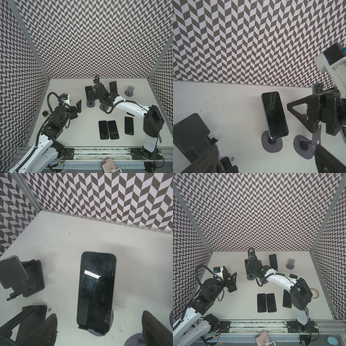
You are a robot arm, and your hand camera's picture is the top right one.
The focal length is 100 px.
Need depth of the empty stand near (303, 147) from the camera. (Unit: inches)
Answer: The depth is 13.9 inches.
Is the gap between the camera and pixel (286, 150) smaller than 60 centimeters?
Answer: yep
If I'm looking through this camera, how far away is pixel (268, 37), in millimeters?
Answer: 502 millimeters.
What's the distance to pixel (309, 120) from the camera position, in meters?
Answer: It's about 0.178 meters away.
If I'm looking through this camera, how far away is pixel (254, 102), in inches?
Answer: 19.8 inches from the camera.
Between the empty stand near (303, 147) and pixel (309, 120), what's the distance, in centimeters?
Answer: Roughly 24.8 centimeters in a straight line.
